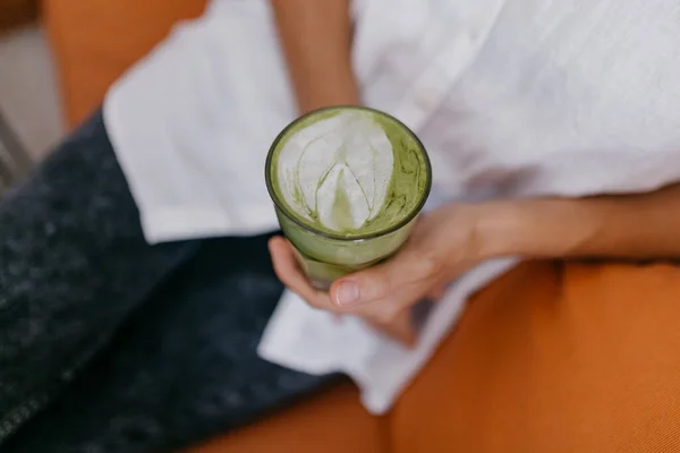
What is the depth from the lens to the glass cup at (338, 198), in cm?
50.4
